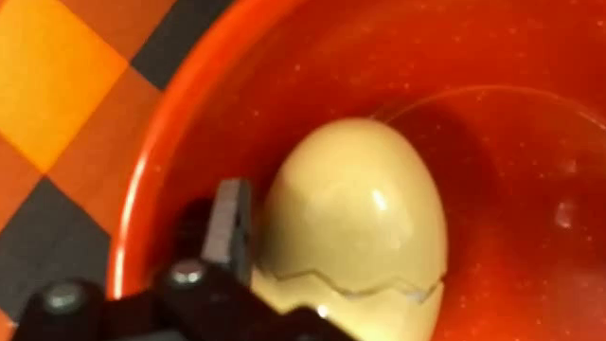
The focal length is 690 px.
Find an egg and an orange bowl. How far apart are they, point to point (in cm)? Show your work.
Egg: at (352, 242), depth ≈ 14.7 cm
Orange bowl: at (597, 33), depth ≈ 15.4 cm
Offset across the image ≈ 7.1 cm
Depth offset = 15.4 - 14.7 = 0.7 cm
Straight-line distance = √(offset across the image² + depth offset²) = √(7.1² + 0.7²) = 7.1 cm
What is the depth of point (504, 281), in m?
0.18
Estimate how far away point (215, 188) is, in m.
0.16
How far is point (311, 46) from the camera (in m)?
0.15
